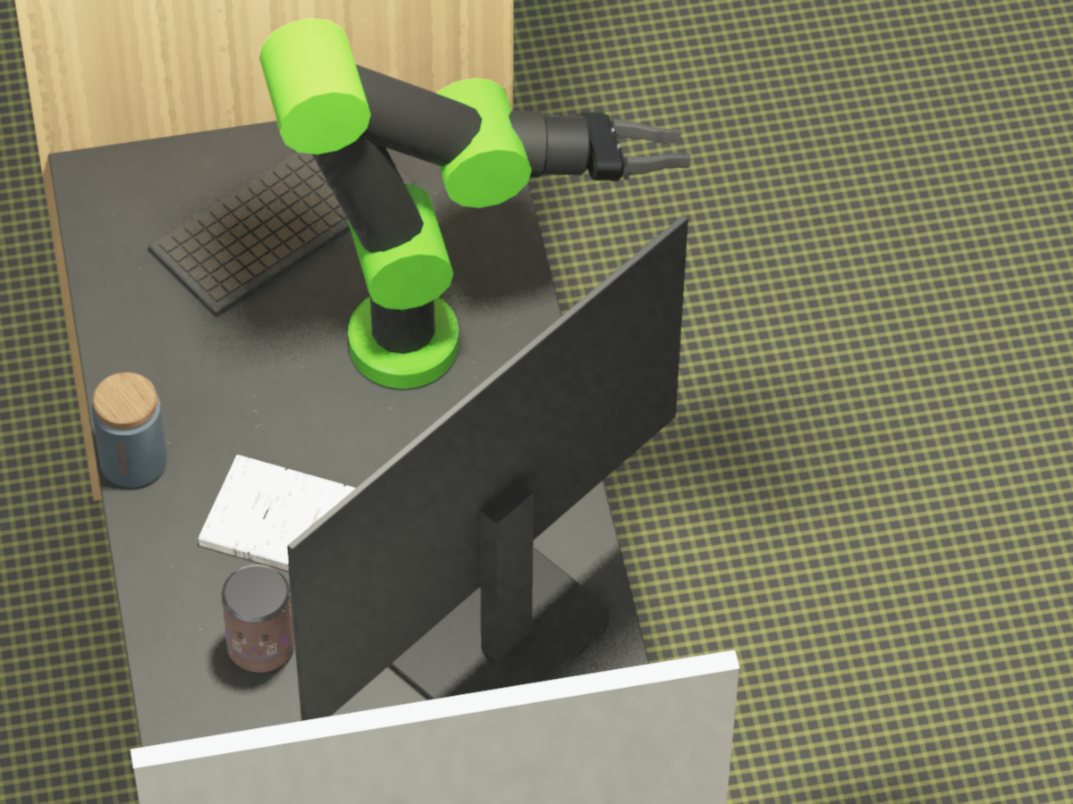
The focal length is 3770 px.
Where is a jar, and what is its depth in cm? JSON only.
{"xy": [129, 430], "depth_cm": 417.3}
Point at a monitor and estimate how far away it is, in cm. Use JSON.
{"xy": [480, 503], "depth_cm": 390.5}
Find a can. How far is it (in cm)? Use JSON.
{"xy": [257, 618], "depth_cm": 403.2}
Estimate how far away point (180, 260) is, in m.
4.434
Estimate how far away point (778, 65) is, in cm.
561.3
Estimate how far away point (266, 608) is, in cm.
403.8
